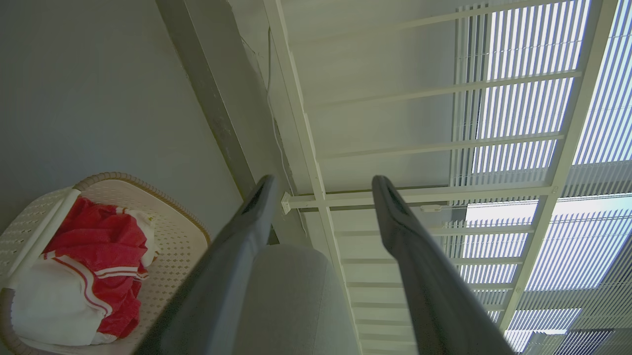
[request] camera to the spot at pixel (374, 142) distance pls
In centimeters, please.
[reply] The z-distance from the camera to the spot at pixel (374, 142) is 95.8 cm.
[request] Is the spot at pixel (203, 205) further away from the camera than the spot at pixel (250, 60)? Reply YES or NO.
[reply] NO
[request] i need the depth for the spot at pixel (93, 239)
In centimeters, please.
[reply] Measured from the camera, the spot at pixel (93, 239) is 34.4 cm away.
[request] Range to the spot at pixel (495, 291) (centimeters)?
[reply] The spot at pixel (495, 291) is at a depth of 113.2 cm.
[request] Identify the one closer to the camera: the spot at pixel (47, 259) or the spot at pixel (131, 55).
[reply] The spot at pixel (47, 259) and the spot at pixel (131, 55) differ in depth, and the closer of them is the spot at pixel (47, 259).
